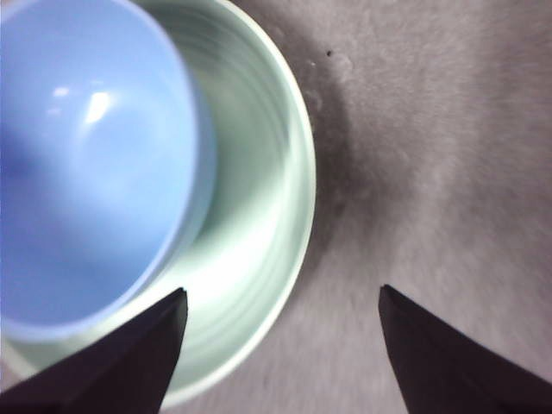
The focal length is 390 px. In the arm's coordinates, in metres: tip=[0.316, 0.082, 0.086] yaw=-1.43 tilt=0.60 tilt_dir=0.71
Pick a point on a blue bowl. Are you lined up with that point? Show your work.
Blue bowl: pixel (108, 140)
Where the gripper would land, going straight down: (329, 285)
Gap right in the picture ≈ -0.116 m
Gap up in the picture ≈ 0.074 m
Picture right, in the arm's axes = (cos(yaw), sin(yaw)) = (cos(-1.43), sin(-1.43)) = (0.140, -0.990)
Picture up, in the arm's axes = (-sin(yaw), cos(yaw)) = (0.990, 0.140)
Move = gap right × picture right + gap up × picture up = -0.116 × (0.140, -0.990) + 0.074 × (0.990, 0.140) = (0.057, 0.125) m
Target = tip + move = (0.316, 0.082) + (0.057, 0.125) = (0.373, 0.207) m
Distance to move = √(0.057² + 0.125²) = 0.137 m
Lined up (within 0.02 m)? 0.137 ≥ 0.02, so no
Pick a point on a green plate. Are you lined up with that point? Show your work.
Green plate: pixel (238, 272)
Where the gripper would land, going straight down: (329, 285)
Gap right in the picture ≈ -0.044 m
Gap up in the picture ≈ 0.005 m
Picture right, in the arm's axes = (cos(yaw), sin(yaw)) = (cos(-1.43), sin(-1.43)) = (0.140, -0.990)
Picture up, in the arm's axes = (-sin(yaw), cos(yaw)) = (0.990, 0.140)
Move = gap right × picture right + gap up × picture up = -0.044 × (0.140, -0.990) + 0.005 × (0.990, 0.140) = (-0.001, 0.044) m
Target = tip + move = (0.316, 0.082) + (-0.001, 0.044) = (0.315, 0.126) m
Distance to move = √((-0.001)² + 0.044²) = 0.044 m
Lined up (within 0.02 m)? 0.044 ≥ 0.02, so no
